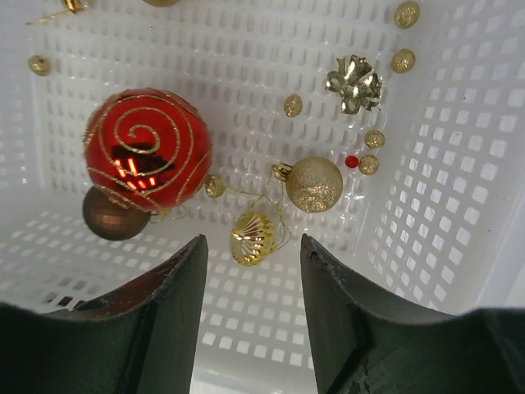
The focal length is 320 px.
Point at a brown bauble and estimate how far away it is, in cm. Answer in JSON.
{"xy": [113, 222], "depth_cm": 22.1}
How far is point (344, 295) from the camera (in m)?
0.082
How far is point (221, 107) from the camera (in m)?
0.231
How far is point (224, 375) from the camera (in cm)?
17.3
